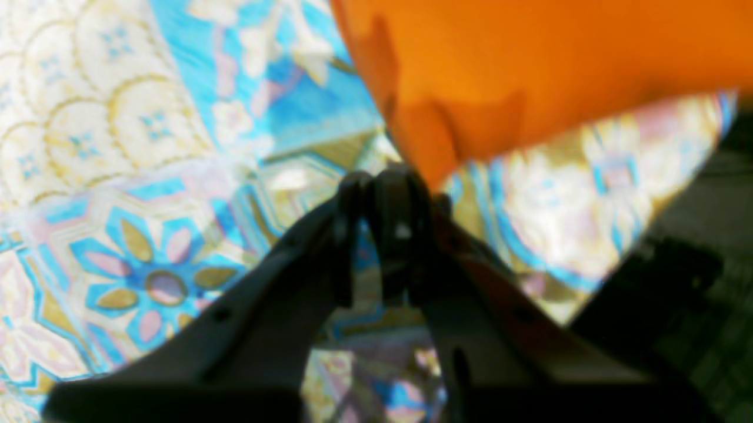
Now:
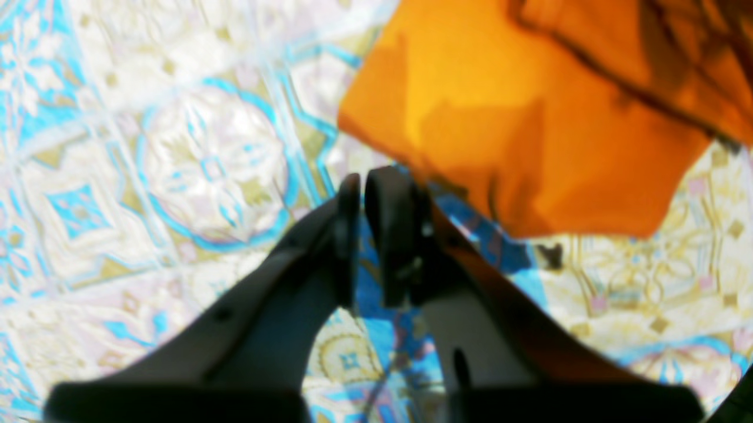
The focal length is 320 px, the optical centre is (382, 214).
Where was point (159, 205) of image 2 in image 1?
out of view
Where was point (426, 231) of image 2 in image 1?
on the gripper
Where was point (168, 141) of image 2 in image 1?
out of view
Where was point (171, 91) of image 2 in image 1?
out of view
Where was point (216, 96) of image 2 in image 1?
out of view
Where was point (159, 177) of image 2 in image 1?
out of view
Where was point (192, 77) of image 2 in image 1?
out of view
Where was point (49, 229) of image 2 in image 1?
out of view
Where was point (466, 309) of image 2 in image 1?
on the gripper
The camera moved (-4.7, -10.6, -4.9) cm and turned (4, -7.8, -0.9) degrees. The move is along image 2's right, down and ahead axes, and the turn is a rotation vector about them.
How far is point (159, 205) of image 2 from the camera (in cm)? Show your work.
Same point in image 1: out of view, so can't triangulate
Depth ≈ 16.9 cm
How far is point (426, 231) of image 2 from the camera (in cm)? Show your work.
Same point in image 1: it moves with the camera, so can't triangulate
Depth ≈ 9.3 cm
